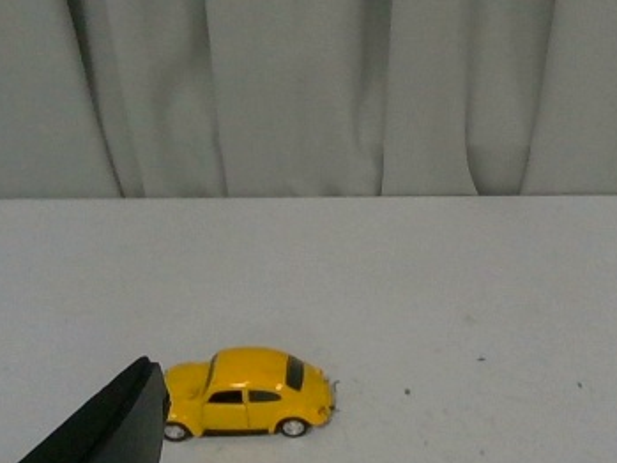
### Any idea how far the toy at [248, 393] is from the spot at pixel [601, 264] in cm?
34.8 cm

### Find the distance between the toy at [248, 393] and the camera. [cm]
38.6 cm

### Is the camera more than 100 cm away from the spot at pixel [251, 235]? (yes/no)
No

### In this image, is the spot at pixel [601, 264] over 100 cm away from the camera? (yes/no)
No

### what is distance of the spot at pixel [478, 264] to the camera
[cm]
58.8 cm

### does the camera sit more than 100 cm from the spot at pixel [241, 115]
(yes/no)
No

### Would you say the spot at pixel [241, 371] is behind the spot at pixel [251, 193], depth-wise, from the camera's view? (yes/no)
No

